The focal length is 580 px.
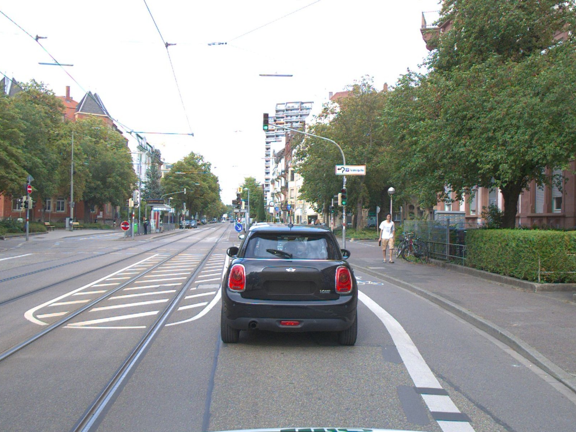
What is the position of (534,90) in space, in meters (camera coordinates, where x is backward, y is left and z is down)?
(-13.45, -5.74, -2.78)

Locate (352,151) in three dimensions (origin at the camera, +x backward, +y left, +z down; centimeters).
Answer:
(-4814, -537, -510)

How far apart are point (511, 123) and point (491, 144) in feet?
2.31

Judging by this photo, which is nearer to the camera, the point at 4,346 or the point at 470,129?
the point at 4,346

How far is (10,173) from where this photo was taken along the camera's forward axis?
46941 millimetres

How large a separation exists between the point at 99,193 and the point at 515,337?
7201cm

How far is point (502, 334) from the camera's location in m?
7.95

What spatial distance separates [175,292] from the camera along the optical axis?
1268 cm

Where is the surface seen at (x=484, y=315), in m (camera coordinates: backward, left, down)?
(-9.28, -3.15, 1.52)

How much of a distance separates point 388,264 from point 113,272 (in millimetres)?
9189

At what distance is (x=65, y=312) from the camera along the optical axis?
9846 millimetres

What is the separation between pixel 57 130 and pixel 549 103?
219 feet

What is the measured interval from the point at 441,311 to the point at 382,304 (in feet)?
3.87

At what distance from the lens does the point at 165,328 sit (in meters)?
8.41

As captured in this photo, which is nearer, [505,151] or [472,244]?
[505,151]

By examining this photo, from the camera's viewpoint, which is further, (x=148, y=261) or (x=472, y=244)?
(x=148, y=261)

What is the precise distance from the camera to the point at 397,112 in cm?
1573

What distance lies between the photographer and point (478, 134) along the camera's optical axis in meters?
13.6

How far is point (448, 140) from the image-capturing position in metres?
14.2

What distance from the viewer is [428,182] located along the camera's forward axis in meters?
15.8

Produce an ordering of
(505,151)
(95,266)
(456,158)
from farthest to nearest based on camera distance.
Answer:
(95,266), (456,158), (505,151)

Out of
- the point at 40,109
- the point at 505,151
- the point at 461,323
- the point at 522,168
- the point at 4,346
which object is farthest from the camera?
the point at 40,109

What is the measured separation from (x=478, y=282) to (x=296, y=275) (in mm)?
8799
